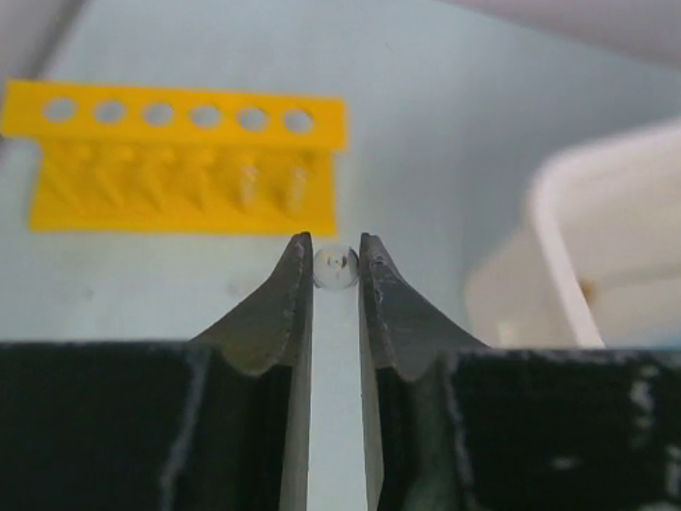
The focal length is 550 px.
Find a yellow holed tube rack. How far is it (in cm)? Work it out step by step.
Position in the image: (135, 158)
Opposite edges: (41, 155), (331, 161)
Apparent size = sqrt((331 - 41)^2 + (161 - 155)^2) = 290 px
Actual size ≈ 21.6 cm
Distance = focal length * actual size / apparent size = 550 * 21.6 / 290 = 41.0 cm
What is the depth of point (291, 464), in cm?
7.5
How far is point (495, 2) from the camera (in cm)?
57.8
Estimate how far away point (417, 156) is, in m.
0.49
